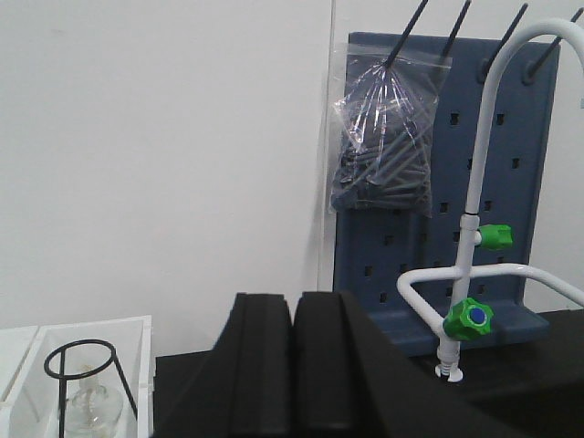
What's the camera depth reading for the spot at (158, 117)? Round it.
69 cm

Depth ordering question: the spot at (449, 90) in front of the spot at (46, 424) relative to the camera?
No

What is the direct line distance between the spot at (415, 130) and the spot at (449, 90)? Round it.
11 cm

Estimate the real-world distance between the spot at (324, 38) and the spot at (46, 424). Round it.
68 cm

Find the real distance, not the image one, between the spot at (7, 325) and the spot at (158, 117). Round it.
40 cm

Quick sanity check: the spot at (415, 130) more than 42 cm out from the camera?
Yes

